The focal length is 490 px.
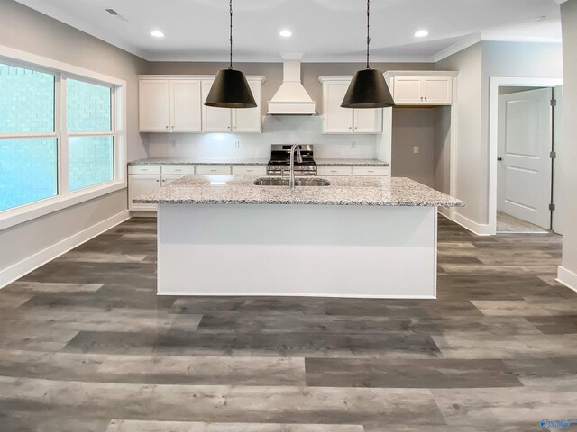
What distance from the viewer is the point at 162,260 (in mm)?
3688

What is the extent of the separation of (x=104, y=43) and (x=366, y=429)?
5621 mm

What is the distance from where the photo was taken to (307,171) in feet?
22.5

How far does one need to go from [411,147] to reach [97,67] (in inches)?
184

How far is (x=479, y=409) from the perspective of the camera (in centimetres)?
217

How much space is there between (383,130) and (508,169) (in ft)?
6.64

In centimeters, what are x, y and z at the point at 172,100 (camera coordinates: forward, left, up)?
(735, 174, 174)

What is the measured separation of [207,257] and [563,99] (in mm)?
3170

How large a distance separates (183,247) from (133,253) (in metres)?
1.64

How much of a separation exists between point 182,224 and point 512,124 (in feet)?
18.5

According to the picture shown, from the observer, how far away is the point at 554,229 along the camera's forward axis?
6.32 metres

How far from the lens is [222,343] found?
9.52 feet

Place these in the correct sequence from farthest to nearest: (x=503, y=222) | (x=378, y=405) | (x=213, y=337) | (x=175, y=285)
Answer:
(x=503, y=222) → (x=175, y=285) → (x=213, y=337) → (x=378, y=405)

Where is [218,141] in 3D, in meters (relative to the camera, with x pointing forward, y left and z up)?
(7.75, 1.11, 1.18)

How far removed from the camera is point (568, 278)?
4.02m

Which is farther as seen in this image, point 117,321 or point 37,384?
point 117,321

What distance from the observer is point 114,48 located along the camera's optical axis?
6.32 meters

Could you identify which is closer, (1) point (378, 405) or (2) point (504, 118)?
(1) point (378, 405)

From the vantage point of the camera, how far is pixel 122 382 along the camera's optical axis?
2.42 meters

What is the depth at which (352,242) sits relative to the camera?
361 centimetres

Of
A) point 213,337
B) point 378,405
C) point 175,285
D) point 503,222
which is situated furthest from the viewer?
point 503,222

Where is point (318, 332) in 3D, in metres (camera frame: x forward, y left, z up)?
(3.06, -0.19, -0.73)

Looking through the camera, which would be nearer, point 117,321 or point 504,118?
point 117,321
